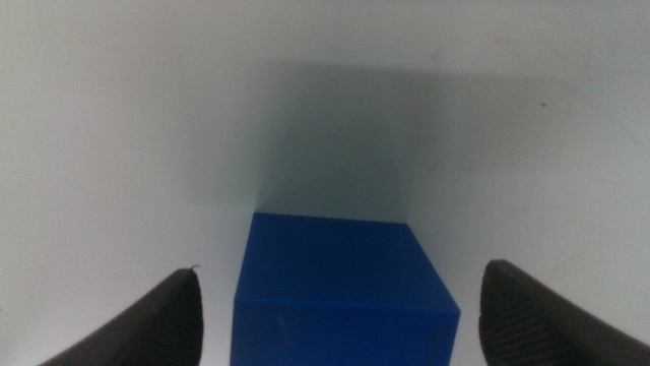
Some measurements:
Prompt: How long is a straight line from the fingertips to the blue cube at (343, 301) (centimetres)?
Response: Roughly 0.9 centimetres.

